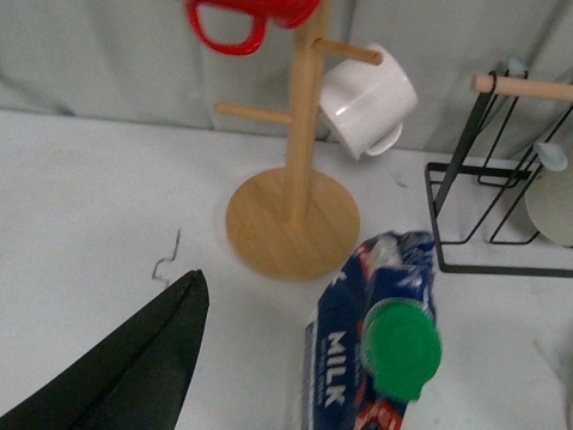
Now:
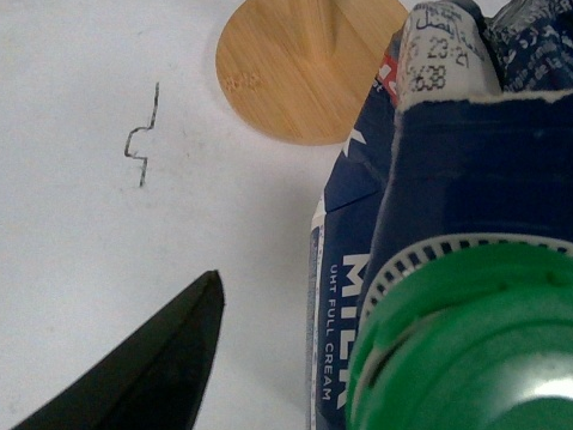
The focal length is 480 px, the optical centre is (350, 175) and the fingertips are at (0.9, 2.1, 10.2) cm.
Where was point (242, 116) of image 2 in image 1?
[241, 257]
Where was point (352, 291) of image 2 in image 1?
[334, 350]
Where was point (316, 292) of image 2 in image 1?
[311, 355]
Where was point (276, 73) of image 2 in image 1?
[266, 230]
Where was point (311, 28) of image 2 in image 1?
[295, 206]
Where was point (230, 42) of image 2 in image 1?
[235, 206]
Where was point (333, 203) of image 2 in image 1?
[323, 308]
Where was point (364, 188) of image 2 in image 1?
[341, 300]
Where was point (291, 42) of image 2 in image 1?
[276, 211]
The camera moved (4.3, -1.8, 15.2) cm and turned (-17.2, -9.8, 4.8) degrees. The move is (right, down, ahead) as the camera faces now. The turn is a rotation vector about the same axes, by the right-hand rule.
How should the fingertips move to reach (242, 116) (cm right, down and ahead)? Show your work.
Match in image 1: (241, 257)
Lens distortion: small
Corrected for the turn = (241, 257) rotated by (17.2, 9.8, -4.8) degrees = (327, 117)
Parallax in x = 327 - 242 = 85 px
Pixels from centre = 327 - 350 = -23 px
Depth = (focal length × move right - pixels from centre × move ahead) / parallax = (480 × 4.3 - (-23) × 15.2) / 85 = (2064 - (-349.6)) / 85 = 2413.6 / 85 = 28.4 cm
Right of the camera = (x - centre x) × depth / focal length = (242 - 350) × 28.4 / 480 = -6.4 cm
Down from the camera = (y - centre y) × depth / focal length = (116 - 175) × 28.4 / 480 = -3.5 cm
From the fingertips = (right, down, depth) - fingertips = (-6.4, -3.5, 28.4) - (0.9, 2.1, 10.2) = (-7.3, -5.6, 18.2) cm
Between the fingers? no
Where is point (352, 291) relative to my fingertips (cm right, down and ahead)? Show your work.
Match in image 1: (334, 350)
Lens distortion: small
Corrected for the turn = (334, 350) rotated by (17.2, 9.8, -4.8) degrees = (424, 197)
Parallax in y = 197 - 291 = -94 px
Pixels from centre = 197 - 175 = 22 px
Depth = (focal length × move down - pixels from centre × move ahead) / parallax = (480 × (-1.8) - 22 × 15.2) / (-94) = (-864 - 334.4) / (-94) = -1198.4 / (-94) = 12.7 cm
Right of the camera = (x - centre x) × depth / focal length = (352 - 350) × 12.7 / 480 = 0.1 cm
Down from the camera = (y - centre y) × depth / focal length = (291 - 175) × 12.7 / 480 = 3.1 cm
From the fingertips = (right, down, depth) - fingertips = (0.1, 3.1, 12.7) - (0.9, 2.1, 10.2) = (-0.8, 1.0, 2.5) cm
Between the fingers? no
